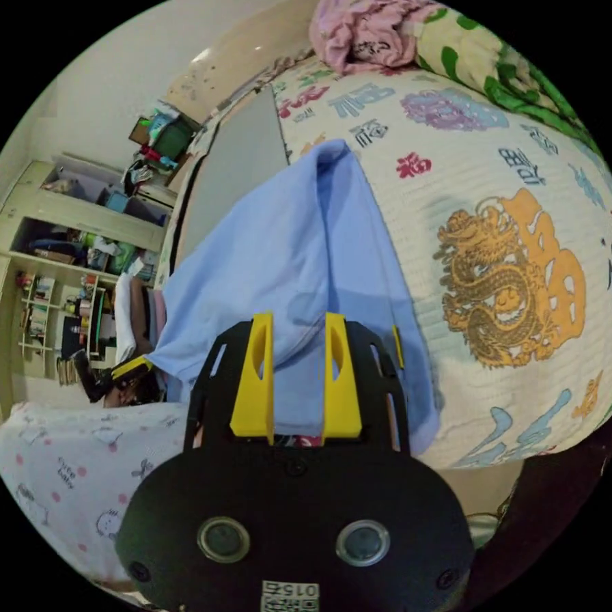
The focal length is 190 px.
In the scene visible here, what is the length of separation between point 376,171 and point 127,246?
3810 millimetres

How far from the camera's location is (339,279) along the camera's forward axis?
0.879ft

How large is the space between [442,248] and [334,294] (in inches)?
6.32

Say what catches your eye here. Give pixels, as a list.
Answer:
- printed bedspread [509,274]

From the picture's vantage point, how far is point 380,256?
0.246 metres

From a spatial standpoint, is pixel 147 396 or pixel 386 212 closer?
pixel 386 212

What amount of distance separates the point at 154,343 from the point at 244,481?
0.801m

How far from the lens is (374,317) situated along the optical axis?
0.232 metres

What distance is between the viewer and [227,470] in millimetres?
39

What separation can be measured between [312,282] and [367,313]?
0.280ft

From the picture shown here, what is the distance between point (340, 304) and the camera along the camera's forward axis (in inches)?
10.18

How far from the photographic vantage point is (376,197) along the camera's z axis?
27.4cm

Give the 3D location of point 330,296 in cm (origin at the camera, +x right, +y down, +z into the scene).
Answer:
(3.5, -1.4, 26.8)

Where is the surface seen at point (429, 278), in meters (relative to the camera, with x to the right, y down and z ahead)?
(0.157, -0.038, 0.221)

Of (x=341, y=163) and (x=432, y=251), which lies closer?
(x=432, y=251)

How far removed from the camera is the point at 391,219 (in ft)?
0.844

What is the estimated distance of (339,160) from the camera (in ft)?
1.028

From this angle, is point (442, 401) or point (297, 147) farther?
point (297, 147)
